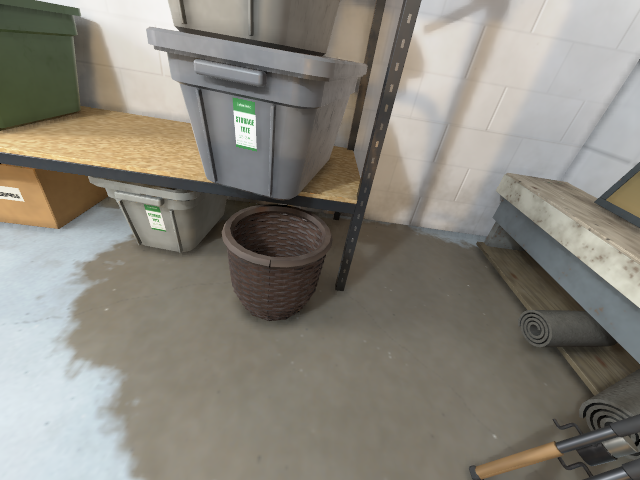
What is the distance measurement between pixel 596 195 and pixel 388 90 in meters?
1.327

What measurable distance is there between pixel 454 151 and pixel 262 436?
1.527 metres

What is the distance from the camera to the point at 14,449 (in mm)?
612

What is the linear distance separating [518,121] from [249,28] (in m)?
1.397

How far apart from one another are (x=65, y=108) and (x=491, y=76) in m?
1.908

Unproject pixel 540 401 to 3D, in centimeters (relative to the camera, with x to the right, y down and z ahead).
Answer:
(70.2, 51.4, 89.3)

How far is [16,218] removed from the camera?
1206mm

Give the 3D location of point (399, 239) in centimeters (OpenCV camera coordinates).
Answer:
(45.4, -0.3, 160.2)

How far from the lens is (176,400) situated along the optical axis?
2.426ft

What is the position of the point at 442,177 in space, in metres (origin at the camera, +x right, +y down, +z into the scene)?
(0.693, -0.354, 1.587)

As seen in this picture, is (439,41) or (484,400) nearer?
(484,400)

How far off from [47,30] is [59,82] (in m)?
0.180

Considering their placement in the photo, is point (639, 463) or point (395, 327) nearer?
point (639, 463)

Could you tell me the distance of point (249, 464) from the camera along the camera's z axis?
651 mm

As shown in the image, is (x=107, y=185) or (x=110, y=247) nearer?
(x=107, y=185)

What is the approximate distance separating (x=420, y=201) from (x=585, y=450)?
127.8 centimetres

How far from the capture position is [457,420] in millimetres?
805

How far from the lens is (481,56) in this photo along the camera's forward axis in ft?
4.167

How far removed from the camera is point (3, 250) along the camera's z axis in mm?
1087

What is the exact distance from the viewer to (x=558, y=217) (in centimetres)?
109.4

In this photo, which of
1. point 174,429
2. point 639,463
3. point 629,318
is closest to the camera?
point 639,463

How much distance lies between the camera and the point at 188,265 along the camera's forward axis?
1.170m

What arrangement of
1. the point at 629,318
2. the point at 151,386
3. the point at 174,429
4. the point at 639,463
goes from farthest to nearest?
the point at 629,318 > the point at 151,386 > the point at 174,429 > the point at 639,463
